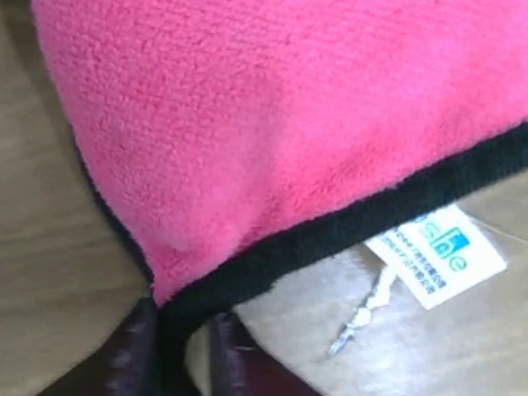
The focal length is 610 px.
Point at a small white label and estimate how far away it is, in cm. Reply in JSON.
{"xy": [439, 252], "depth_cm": 15.9}
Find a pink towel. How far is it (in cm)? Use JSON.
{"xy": [310, 51], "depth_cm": 11.0}
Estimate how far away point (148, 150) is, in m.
0.113
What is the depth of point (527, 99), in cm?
12.3
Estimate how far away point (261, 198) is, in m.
0.119
